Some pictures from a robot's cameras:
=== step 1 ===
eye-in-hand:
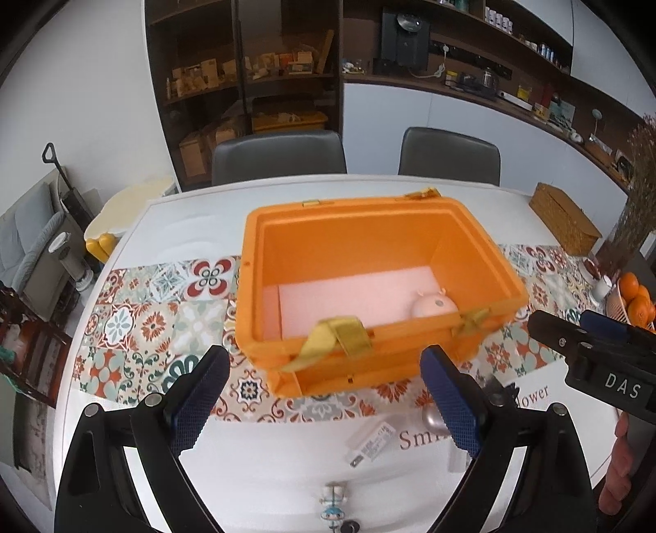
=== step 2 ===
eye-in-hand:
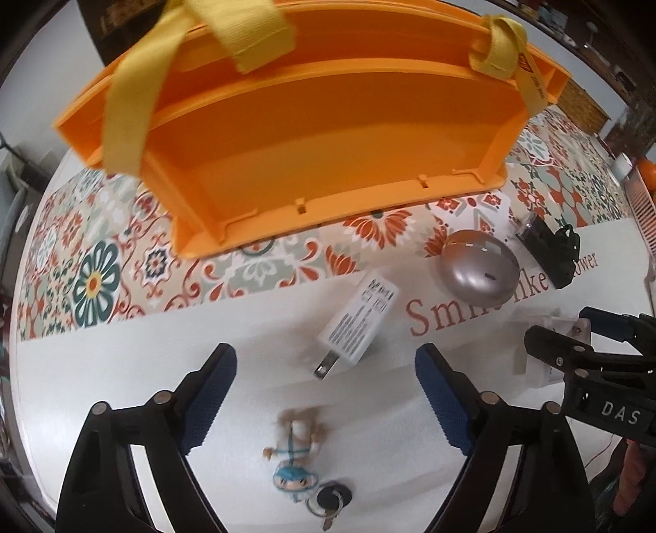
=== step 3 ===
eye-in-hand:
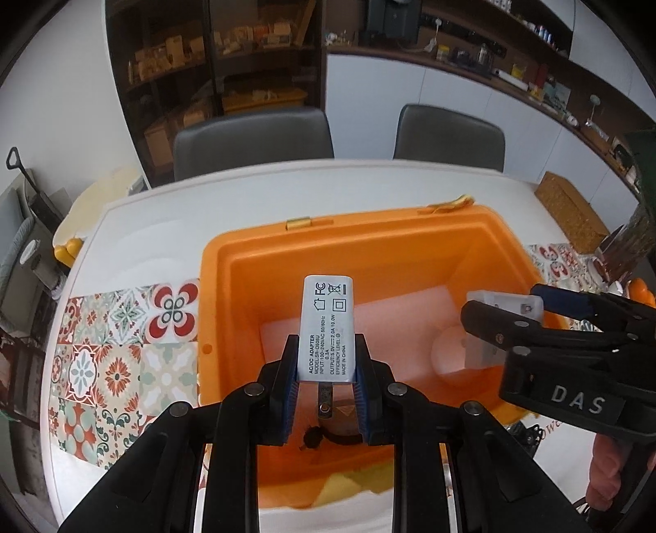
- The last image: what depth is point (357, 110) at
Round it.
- about 81 cm
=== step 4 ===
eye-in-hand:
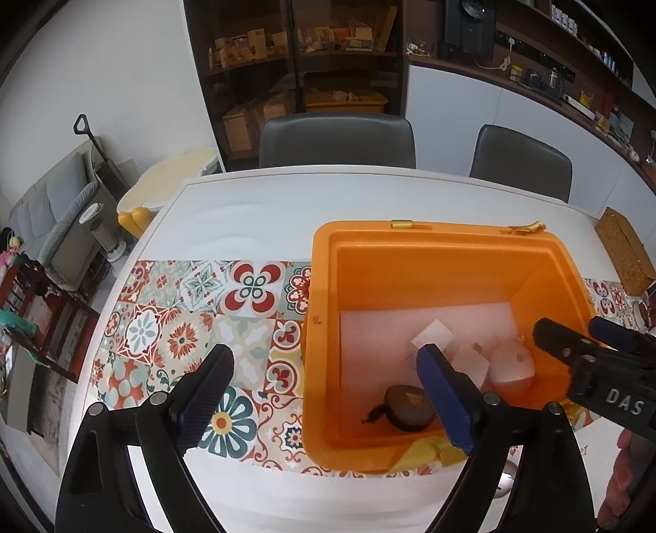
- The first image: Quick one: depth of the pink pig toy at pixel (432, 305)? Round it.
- about 32 cm
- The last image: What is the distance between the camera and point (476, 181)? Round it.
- about 52 cm
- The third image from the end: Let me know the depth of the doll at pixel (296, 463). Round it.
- about 11 cm
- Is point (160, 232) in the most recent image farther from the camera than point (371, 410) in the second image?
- yes
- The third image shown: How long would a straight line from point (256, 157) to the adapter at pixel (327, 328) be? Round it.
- about 53 cm
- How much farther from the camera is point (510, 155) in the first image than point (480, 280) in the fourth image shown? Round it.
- 76 cm
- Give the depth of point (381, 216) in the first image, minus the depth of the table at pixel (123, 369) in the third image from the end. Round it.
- 17 cm
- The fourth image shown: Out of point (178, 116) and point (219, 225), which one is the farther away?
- point (178, 116)
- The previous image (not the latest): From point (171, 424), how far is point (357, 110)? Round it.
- about 104 cm
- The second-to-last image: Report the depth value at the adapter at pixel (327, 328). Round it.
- about 10 cm
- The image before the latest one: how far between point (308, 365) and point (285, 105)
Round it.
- about 111 cm
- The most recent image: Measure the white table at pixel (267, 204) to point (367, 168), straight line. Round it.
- about 24 cm
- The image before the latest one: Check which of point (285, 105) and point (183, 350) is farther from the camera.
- point (285, 105)
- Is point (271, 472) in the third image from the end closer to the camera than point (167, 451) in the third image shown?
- no
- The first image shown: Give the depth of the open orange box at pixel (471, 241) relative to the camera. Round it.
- about 29 cm
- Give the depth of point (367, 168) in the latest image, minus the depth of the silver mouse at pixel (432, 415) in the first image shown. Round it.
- 29 cm
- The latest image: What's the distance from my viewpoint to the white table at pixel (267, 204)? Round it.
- about 48 cm
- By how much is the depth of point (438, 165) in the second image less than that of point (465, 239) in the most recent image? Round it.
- 5 cm
